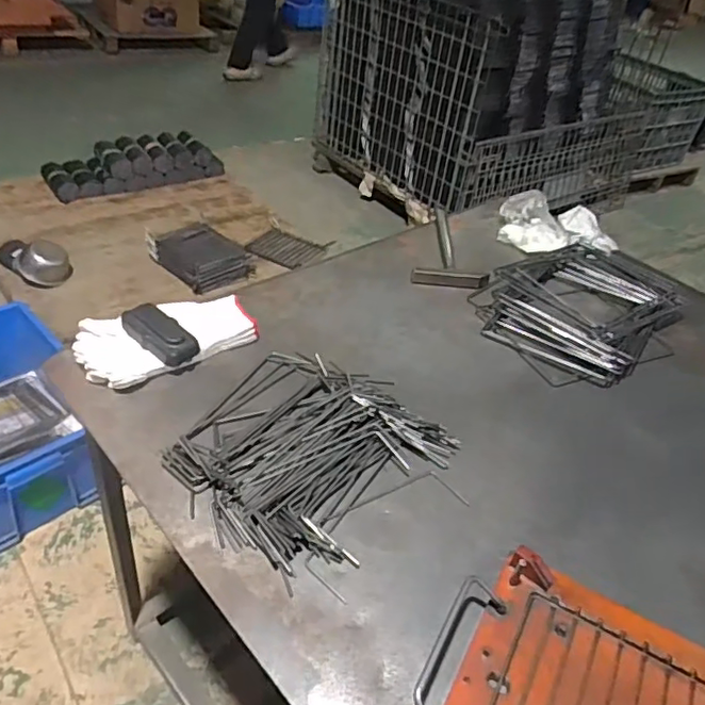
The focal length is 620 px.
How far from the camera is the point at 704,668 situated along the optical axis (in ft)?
1.726

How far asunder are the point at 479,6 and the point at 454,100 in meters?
0.307

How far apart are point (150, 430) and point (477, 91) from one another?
6.224 ft

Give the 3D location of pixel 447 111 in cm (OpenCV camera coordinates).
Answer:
(35.5, -89.8, 230.1)

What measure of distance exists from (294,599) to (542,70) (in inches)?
93.43

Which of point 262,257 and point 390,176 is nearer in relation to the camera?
point 262,257

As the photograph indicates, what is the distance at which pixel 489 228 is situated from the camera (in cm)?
116.3

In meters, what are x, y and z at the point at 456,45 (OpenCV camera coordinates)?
(0.366, -1.083, 2.179)

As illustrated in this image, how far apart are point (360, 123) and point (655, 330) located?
1.990 m

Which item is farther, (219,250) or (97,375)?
(219,250)

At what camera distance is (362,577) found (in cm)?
57.8

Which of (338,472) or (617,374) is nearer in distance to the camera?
(338,472)

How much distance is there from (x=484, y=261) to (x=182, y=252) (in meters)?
1.109

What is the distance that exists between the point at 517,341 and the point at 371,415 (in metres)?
0.279

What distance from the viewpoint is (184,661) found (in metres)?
1.167

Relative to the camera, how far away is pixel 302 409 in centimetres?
71.6

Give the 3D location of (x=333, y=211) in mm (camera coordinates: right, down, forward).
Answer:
(-78, -591, 2591)

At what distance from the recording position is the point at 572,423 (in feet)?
2.543

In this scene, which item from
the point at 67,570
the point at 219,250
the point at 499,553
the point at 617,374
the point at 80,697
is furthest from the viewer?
the point at 219,250

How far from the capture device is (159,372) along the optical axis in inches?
29.34

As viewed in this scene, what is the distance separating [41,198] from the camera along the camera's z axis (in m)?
2.210

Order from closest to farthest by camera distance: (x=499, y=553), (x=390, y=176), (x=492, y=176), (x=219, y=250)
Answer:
(x=499, y=553) → (x=219, y=250) → (x=492, y=176) → (x=390, y=176)

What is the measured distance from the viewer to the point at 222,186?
243.0cm
